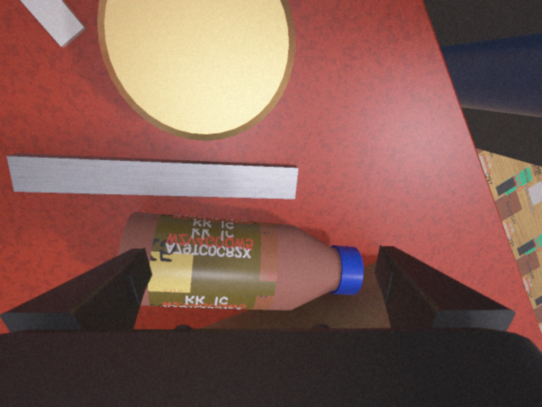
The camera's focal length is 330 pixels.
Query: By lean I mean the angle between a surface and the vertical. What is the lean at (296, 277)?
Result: 72°
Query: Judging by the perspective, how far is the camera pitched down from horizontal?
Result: 67°
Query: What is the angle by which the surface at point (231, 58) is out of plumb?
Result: 90°
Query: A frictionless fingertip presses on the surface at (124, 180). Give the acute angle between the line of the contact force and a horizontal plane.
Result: 90°
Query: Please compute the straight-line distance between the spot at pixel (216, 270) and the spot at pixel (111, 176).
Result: 80 millimeters
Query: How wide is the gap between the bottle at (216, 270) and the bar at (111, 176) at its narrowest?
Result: 10 millimeters
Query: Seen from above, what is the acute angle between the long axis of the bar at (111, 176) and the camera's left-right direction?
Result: 5°
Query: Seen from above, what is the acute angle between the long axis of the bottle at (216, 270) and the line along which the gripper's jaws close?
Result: 10°
